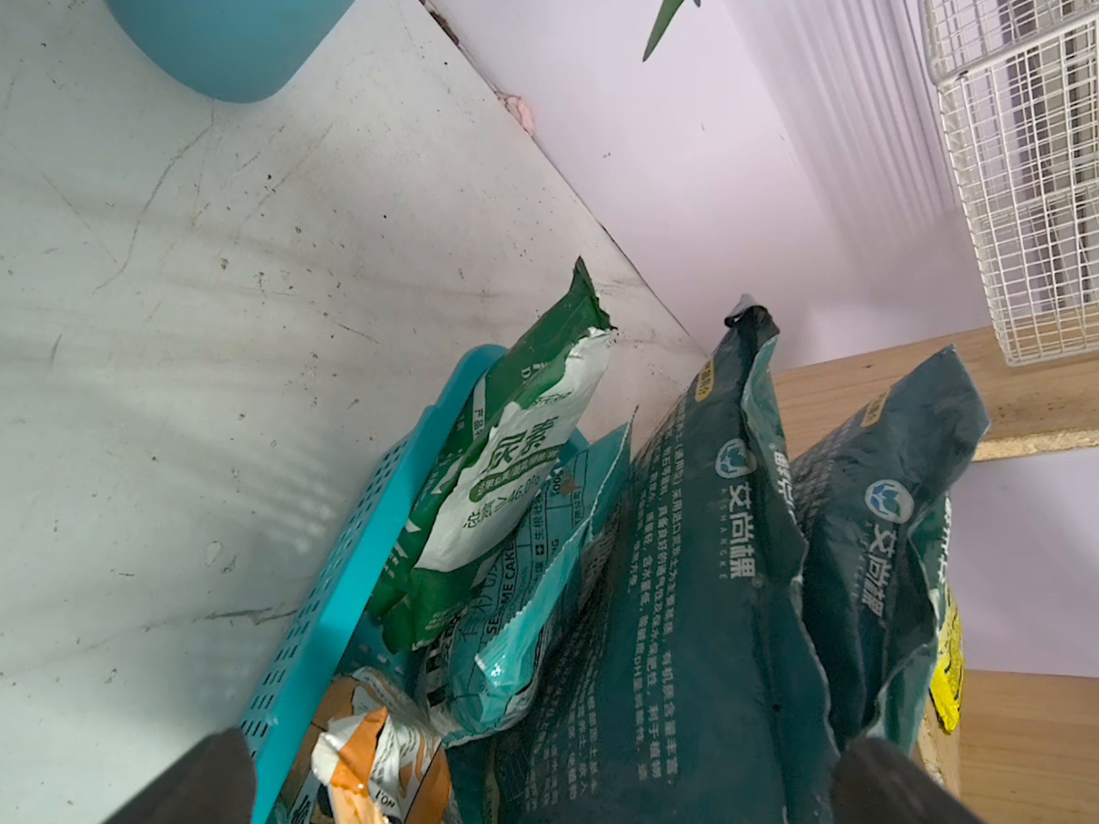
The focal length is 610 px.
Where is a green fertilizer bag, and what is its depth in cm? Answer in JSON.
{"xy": [522, 412], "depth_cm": 23.3}
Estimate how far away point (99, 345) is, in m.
0.278
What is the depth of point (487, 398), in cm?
30.6
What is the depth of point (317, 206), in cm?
37.8
